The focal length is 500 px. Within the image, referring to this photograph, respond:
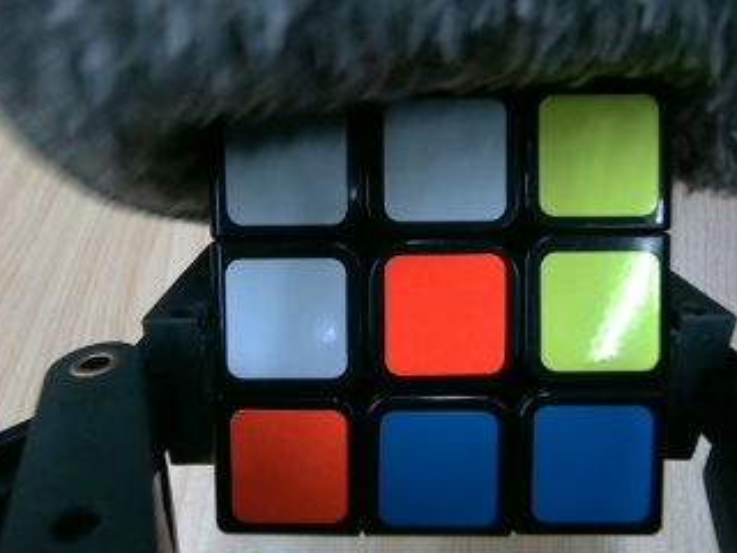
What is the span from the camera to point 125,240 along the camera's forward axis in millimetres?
230

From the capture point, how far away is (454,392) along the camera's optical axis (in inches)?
2.67

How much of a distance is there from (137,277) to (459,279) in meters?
0.189

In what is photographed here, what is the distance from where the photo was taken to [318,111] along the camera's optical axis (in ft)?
0.206

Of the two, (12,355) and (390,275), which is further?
(12,355)

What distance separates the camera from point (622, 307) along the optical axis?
66 millimetres

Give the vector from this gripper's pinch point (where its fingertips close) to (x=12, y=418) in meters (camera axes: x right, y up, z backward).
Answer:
(-0.157, -0.051, -0.091)

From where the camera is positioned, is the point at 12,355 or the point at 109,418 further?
the point at 12,355

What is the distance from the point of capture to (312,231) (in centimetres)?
6.8

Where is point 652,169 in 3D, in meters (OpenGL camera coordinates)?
(0.037, 0.014, -0.063)

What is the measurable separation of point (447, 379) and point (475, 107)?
0.118 feet

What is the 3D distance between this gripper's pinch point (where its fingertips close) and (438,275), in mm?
46

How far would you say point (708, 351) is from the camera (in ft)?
0.236

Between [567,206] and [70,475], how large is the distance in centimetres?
6.5

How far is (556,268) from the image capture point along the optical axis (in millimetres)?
66

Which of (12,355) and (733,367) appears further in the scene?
(12,355)

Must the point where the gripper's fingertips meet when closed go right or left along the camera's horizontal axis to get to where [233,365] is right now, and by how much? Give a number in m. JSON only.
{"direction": "left", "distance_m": 0.032}

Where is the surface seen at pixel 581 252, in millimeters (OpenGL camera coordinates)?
(28, 3, -65)

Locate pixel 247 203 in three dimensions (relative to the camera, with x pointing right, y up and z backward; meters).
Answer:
(-0.016, 0.010, -0.068)

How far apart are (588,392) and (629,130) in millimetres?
35

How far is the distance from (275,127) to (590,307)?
0.158ft

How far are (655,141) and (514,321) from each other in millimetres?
29

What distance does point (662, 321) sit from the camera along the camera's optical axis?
0.066 m

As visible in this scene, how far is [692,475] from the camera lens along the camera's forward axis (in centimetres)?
13.6

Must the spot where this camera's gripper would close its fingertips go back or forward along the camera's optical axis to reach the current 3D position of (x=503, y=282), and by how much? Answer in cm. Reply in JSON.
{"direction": "back", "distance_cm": 4.6}
